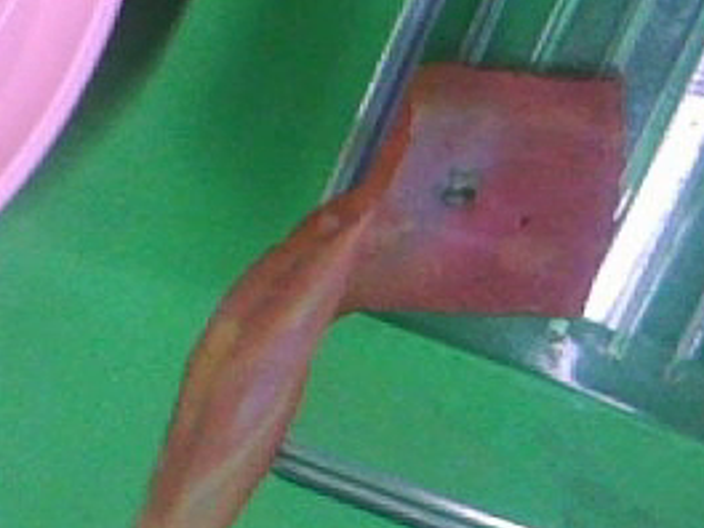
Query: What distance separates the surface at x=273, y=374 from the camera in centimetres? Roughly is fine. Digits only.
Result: 13
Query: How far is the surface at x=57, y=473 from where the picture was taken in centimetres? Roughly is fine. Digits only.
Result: 24
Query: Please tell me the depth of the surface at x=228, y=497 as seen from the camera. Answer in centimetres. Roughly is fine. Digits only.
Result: 15
